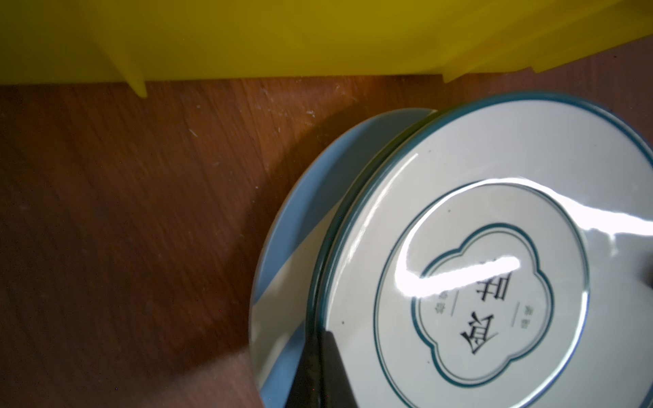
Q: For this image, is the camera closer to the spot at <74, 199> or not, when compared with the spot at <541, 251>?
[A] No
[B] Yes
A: B
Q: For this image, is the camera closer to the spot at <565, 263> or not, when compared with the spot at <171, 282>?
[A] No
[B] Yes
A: A
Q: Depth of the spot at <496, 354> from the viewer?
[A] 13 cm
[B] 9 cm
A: A
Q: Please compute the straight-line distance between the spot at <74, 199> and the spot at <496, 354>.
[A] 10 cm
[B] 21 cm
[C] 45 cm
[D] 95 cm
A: B
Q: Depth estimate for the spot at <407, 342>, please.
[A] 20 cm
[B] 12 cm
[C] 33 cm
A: B
